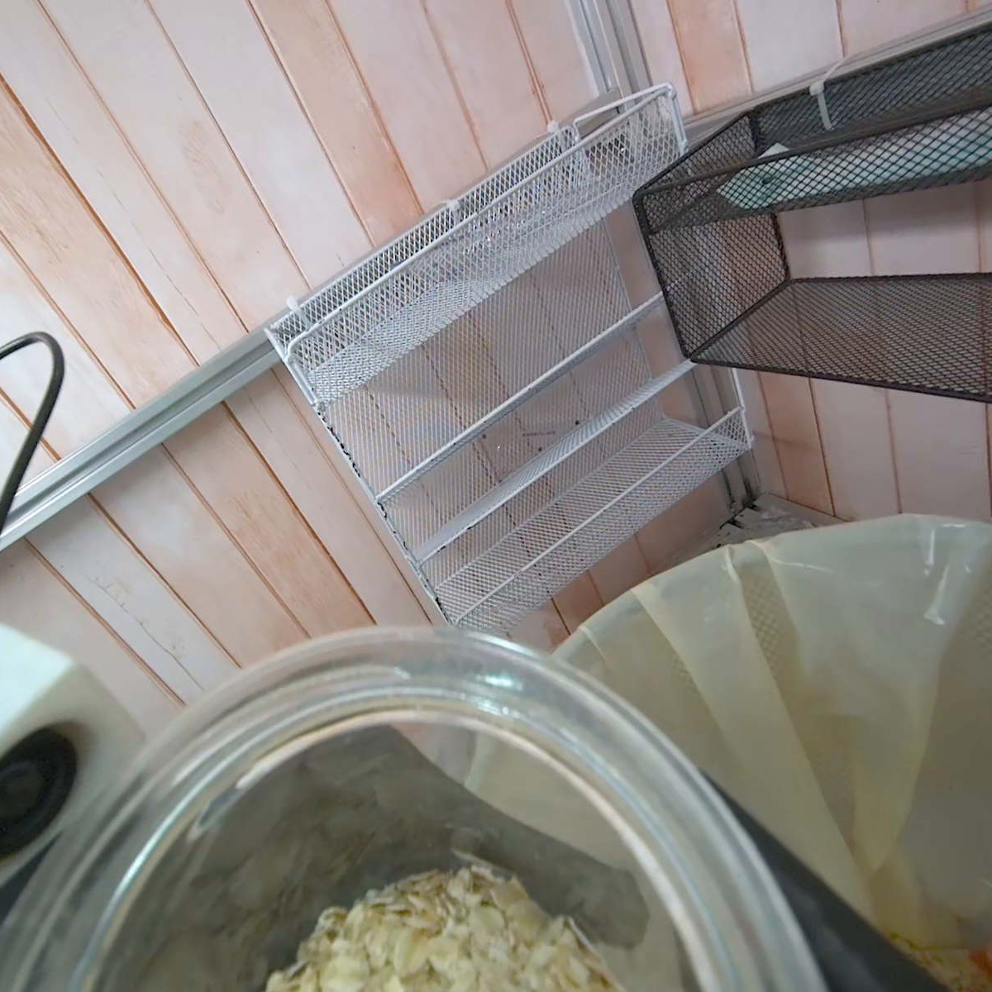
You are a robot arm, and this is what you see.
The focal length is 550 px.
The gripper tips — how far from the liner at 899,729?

25.8 centimetres

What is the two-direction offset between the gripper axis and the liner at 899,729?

20.8 centimetres to the right, then 10.6 centimetres down

